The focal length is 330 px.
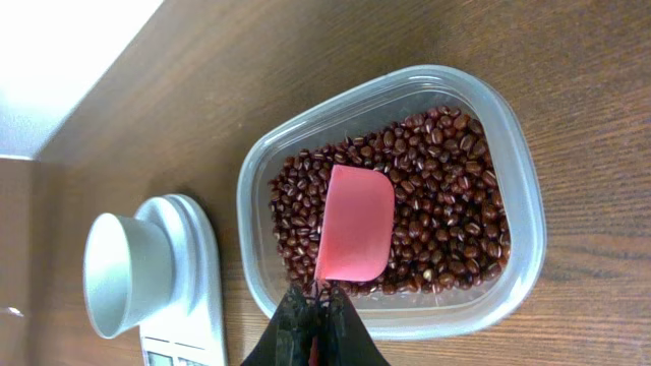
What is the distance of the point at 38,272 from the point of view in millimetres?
831

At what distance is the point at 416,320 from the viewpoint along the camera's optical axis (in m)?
0.14

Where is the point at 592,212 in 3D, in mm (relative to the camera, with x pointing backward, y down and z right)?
(-160, 15, 132)

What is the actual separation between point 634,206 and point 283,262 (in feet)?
0.61

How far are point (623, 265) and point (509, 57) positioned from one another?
0.396 feet

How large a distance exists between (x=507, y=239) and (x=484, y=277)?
0.02 metres

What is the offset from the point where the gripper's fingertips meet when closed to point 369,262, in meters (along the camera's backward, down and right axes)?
(-0.009, -0.010, 0.015)

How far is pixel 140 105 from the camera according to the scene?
50.1 centimetres

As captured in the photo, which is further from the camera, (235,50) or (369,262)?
(235,50)

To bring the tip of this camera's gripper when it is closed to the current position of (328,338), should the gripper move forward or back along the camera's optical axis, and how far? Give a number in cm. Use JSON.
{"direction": "back", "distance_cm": 1.9}

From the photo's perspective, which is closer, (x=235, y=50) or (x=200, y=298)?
(x=200, y=298)

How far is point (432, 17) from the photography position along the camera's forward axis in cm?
21.8

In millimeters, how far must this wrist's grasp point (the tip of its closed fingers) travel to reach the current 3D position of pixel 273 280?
119

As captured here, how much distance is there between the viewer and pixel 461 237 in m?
0.16

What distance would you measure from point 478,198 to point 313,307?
11.2 cm

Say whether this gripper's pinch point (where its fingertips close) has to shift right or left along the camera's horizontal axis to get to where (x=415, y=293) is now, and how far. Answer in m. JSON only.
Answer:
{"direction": "right", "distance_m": 0.048}

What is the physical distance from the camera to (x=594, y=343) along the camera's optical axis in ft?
0.51

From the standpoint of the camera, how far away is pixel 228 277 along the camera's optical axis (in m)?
0.34

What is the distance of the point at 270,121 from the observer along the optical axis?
313 millimetres

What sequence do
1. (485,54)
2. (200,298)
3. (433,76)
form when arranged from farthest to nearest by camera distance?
1. (200,298)
2. (485,54)
3. (433,76)

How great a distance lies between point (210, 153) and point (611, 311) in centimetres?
35.6

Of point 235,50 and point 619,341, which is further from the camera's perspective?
point 235,50

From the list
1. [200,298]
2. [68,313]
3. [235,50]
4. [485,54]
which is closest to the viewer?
[485,54]

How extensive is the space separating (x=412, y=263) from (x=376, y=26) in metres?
0.17

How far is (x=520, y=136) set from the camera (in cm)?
12.4

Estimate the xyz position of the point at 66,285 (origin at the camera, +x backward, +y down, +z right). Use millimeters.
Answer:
(-677, 212, -530)

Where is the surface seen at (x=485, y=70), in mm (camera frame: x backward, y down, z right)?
(-196, -67, 97)
